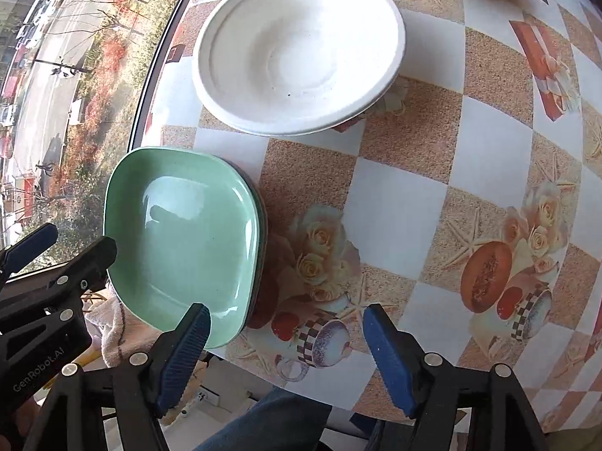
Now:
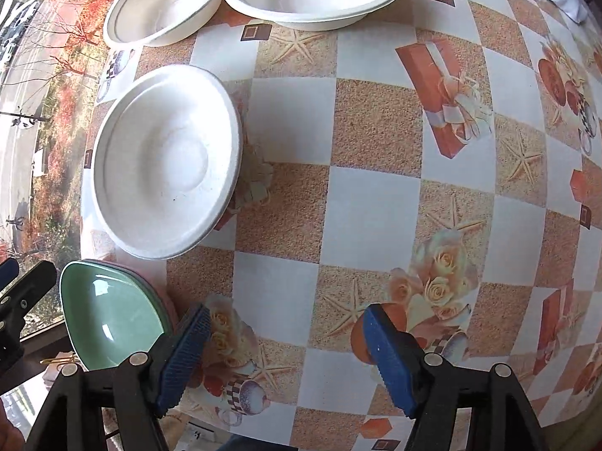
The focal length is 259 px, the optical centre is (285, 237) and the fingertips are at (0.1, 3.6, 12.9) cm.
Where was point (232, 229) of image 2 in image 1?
[357, 133]
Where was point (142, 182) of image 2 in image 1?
[252, 70]
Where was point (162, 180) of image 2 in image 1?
[276, 75]
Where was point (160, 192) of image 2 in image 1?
[272, 85]
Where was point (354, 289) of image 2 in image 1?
[475, 219]
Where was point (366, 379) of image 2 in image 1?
[464, 330]
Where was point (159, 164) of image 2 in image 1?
[275, 59]
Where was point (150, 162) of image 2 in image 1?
[264, 55]
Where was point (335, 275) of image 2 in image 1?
[461, 200]
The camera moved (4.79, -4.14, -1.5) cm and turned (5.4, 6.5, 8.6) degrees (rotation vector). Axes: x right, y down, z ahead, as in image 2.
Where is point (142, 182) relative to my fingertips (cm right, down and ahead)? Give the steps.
In image 1: (252, 70)
Lens distortion: too large to triangulate
Estimated depth ≈ 14.4 cm
Right of the camera ≈ -9.0 cm
Down from the camera ≈ -3.5 cm
Offset = (right, down, depth) - fingertips = (-9.0, -3.5, 14.4) - (0.1, 3.6, 12.9) = (-9.1, -7.1, 1.5) cm
Would the fingertips close on that exact spot? no
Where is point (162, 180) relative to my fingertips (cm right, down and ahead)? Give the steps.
In image 1: (276, 75)
Lens distortion: too large to triangulate
Estimated depth ≈ 14.4 cm
Right of the camera ≈ -7.5 cm
Down from the camera ≈ -3.5 cm
Offset = (right, down, depth) - fingertips = (-7.5, -3.5, 14.4) - (0.1, 3.6, 12.9) = (-7.6, -7.1, 1.5) cm
Would the fingertips close on that exact spot? no
